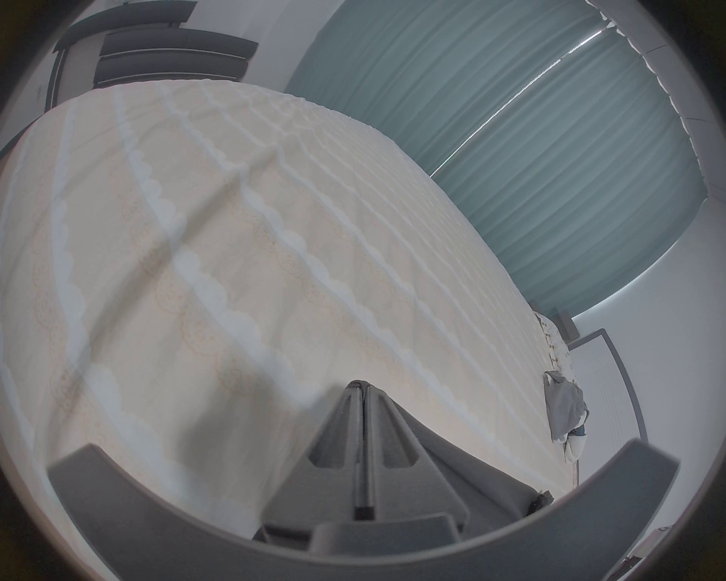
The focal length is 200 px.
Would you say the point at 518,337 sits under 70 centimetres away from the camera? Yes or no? yes
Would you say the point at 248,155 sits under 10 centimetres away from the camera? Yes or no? no
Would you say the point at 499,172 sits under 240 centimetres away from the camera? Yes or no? yes
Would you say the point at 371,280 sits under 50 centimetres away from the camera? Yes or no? yes
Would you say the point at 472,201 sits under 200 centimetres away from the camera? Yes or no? yes
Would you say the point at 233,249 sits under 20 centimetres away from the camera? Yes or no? yes
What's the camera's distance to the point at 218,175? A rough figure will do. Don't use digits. thirteen centimetres
